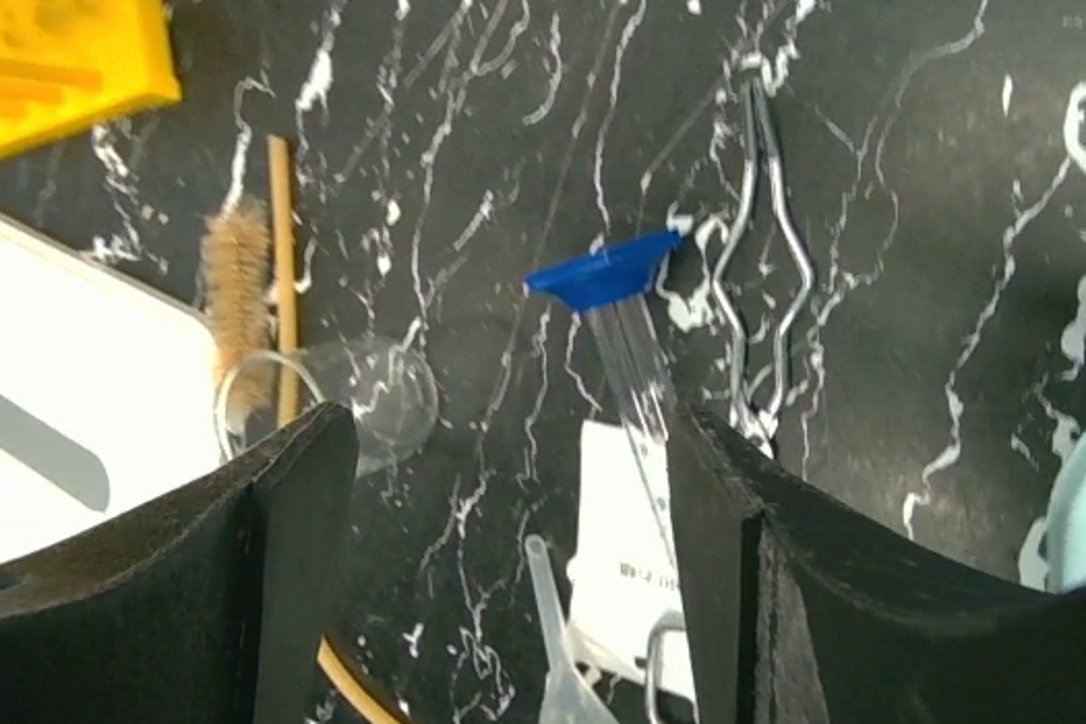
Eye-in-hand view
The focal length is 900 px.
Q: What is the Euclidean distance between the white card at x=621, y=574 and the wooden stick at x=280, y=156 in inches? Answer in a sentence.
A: The distance is about 9.0 in.
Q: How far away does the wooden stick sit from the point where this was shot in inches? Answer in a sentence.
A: The wooden stick sits about 15.5 in away.
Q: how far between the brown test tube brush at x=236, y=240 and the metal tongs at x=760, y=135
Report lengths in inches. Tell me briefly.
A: Around 9.0 in.
